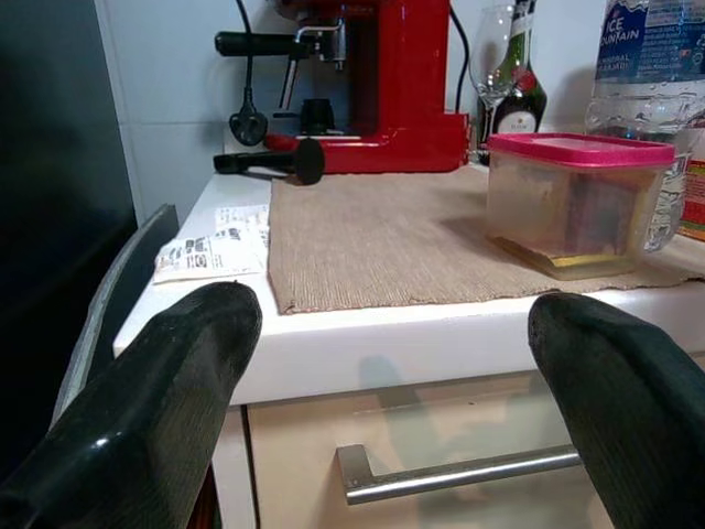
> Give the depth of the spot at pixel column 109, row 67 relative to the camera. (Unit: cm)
61.7 cm
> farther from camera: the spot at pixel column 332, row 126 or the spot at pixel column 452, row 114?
The spot at pixel column 332, row 126
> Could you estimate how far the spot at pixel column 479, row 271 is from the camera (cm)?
24.6 cm
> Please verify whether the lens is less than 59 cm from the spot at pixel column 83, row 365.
Yes
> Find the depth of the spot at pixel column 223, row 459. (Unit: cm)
22.1 cm
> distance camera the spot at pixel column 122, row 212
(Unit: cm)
58.5 cm
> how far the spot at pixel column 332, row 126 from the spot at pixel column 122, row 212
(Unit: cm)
30.3 cm
